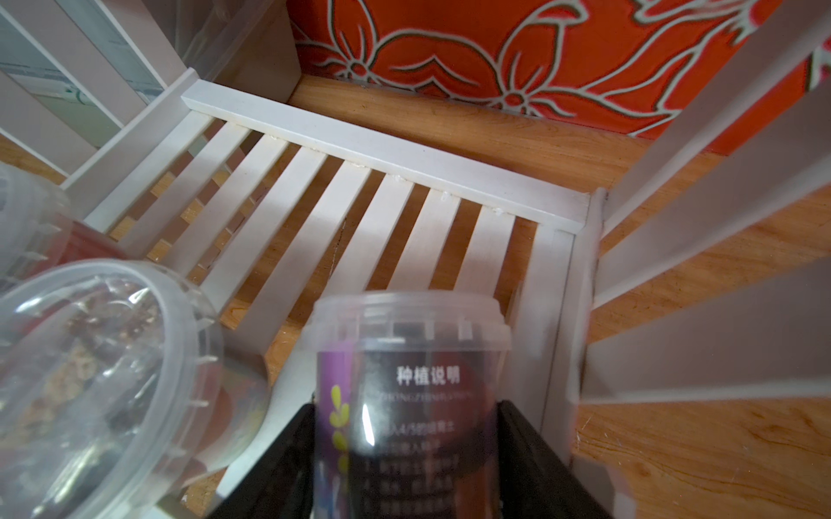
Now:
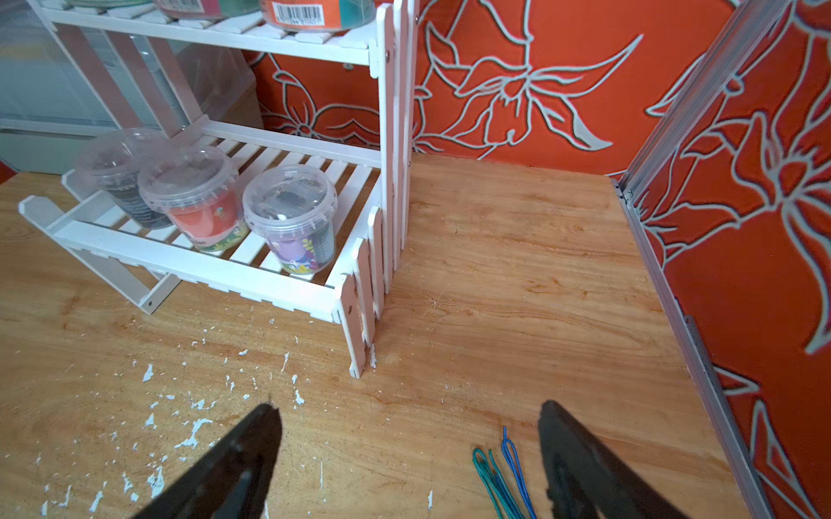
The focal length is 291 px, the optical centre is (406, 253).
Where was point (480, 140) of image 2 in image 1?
[651, 103]
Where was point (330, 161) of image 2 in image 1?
[426, 191]
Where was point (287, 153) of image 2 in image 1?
[340, 168]
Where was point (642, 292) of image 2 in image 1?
out of view
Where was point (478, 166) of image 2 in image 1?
[639, 151]
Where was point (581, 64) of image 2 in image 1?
out of view
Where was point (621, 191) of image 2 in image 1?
out of view
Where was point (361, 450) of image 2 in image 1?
out of view
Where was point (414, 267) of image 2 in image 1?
hidden
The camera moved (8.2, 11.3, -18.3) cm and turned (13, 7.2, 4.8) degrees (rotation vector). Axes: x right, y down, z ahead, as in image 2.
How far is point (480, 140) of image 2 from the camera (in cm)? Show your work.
Match in image 1: (651, 103)
Lens distortion: small, but non-square pixels can throw off triangulation
Estimated depth ≈ 59.8 cm
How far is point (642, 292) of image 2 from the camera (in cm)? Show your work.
Match in image 1: out of view, so can't triangulate
Estimated depth ≈ 41.5 cm
